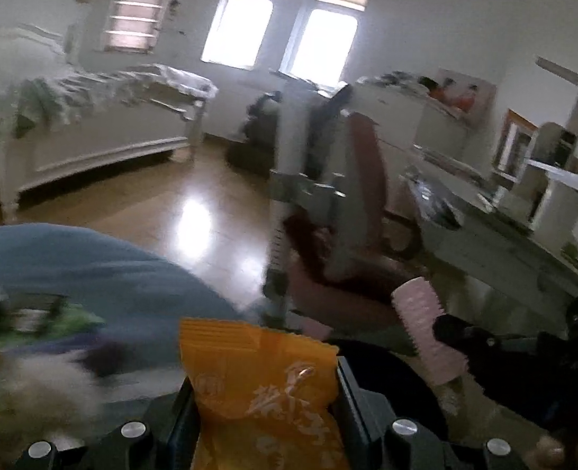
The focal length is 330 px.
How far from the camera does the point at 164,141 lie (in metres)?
2.360

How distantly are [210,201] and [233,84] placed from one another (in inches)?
80.80

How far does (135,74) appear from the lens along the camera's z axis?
1690mm

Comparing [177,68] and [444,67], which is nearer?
[444,67]

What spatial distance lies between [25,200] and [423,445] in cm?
204.9

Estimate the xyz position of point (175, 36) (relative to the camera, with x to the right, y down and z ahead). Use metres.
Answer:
(-1.339, -2.554, 3.371)

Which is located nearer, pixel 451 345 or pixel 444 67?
pixel 451 345

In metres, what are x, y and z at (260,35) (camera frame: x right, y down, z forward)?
(-0.285, -2.356, 3.307)

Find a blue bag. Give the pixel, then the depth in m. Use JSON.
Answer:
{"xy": [65, 340], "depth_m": 0.221}

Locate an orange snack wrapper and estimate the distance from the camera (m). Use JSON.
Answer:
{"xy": [261, 420], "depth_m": 0.087}

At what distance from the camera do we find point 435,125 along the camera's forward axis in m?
2.081

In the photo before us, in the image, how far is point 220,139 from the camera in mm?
3667

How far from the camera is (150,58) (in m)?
3.448

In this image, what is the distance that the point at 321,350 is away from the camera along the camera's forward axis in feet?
0.349

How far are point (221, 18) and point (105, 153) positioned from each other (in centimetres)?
267.4

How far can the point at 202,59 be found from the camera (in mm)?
3440

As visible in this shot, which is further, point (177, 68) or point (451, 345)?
point (177, 68)

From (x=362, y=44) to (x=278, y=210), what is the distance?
2.969m

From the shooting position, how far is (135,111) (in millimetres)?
1846
